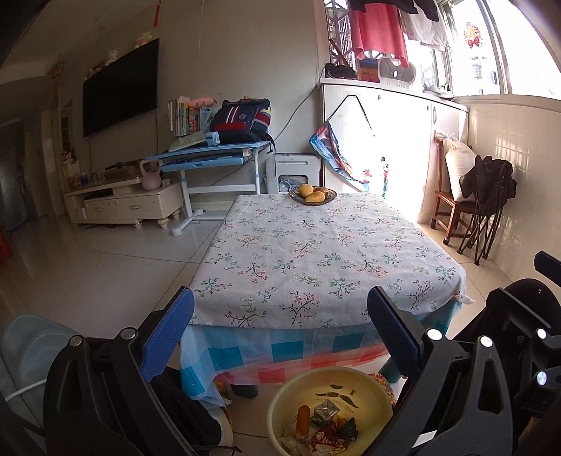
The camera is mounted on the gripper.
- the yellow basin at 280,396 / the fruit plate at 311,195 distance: 52.4 centimetres
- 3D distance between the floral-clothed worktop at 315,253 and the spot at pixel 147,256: 118.7 centimetres
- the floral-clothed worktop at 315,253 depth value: 40.1 centimetres
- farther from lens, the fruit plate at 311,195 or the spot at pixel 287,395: the fruit plate at 311,195
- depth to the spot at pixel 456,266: 30.0 centimetres
